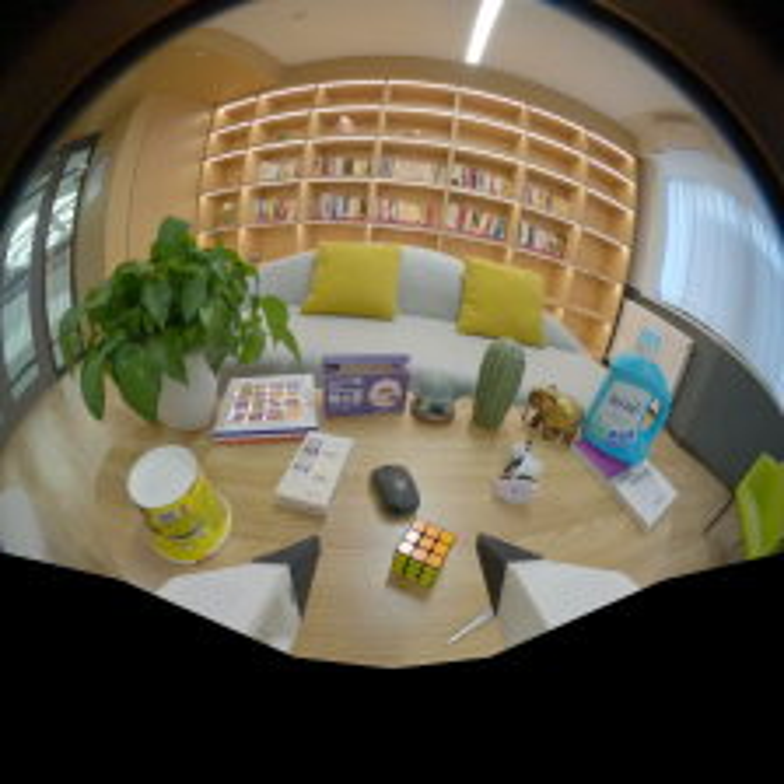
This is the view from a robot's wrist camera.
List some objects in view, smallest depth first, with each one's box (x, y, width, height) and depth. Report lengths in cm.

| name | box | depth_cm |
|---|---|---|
| yellow paper bucket | [126, 444, 105, 120] | 27.3 |
| rubik's cube | [392, 522, 63, 66] | 29.8 |
| green potted plant | [60, 217, 241, 213] | 32.3 |
| white box | [276, 434, 78, 80] | 40.2 |
| black computer mouse | [371, 466, 49, 48] | 40.7 |
| white figurine | [497, 441, 45, 63] | 41.8 |
| blue liquid bottle | [581, 326, 91, 140] | 44.2 |
| green cactus ornament | [472, 340, 53, 90] | 53.7 |
| gold elephant figurine | [522, 385, 62, 59] | 54.8 |
| book | [214, 374, 104, 70] | 55.3 |
| purple box | [322, 354, 88, 62] | 55.9 |

